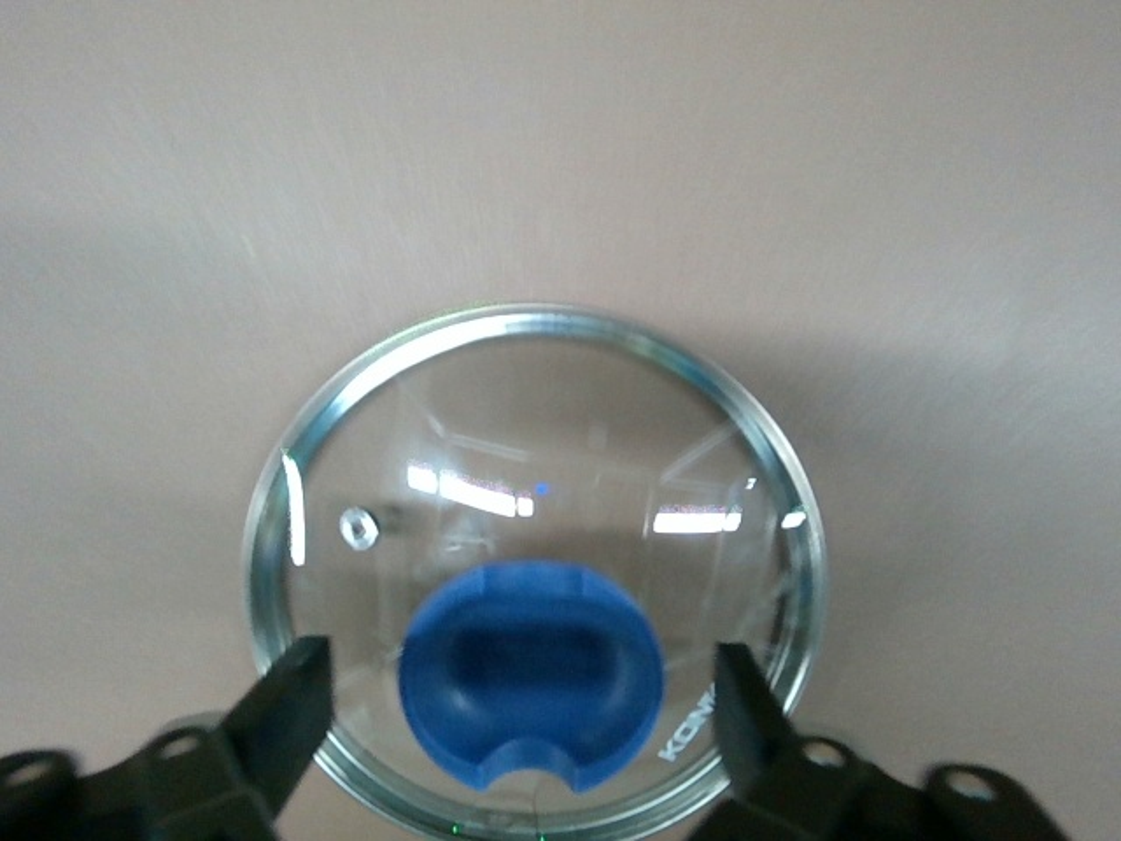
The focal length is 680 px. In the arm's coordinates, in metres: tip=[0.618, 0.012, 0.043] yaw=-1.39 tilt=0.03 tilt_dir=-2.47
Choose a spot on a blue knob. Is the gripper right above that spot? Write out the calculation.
Blue knob: at (526, 675)
Where the gripper would land: (523, 684)
Gap right in the image ≈ 0.001 m
Gap up in the image ≈ 0.006 m
Image right, in the arm's axes = (cos(yaw), sin(yaw)) = (cos(-1.39), sin(-1.39)) = (0.180, -0.984)
Image up, in the arm's axes = (-sin(yaw), cos(yaw)) = (0.984, 0.180)
Move = gap right * image right + gap up * image up = 0.001 * (0.180, -0.984) + 0.006 * (0.984, 0.180) = (0.006, 0.000) m
Target = tip + move = (0.618, 0.012) + (0.006, 0.000) = (0.624, 0.012) m
Length of the move = sqrt(0.006^2 + 0.000^2) = 0.006 m
Lined up (within 0.02 m)? 0.006 < 0.02, so yes
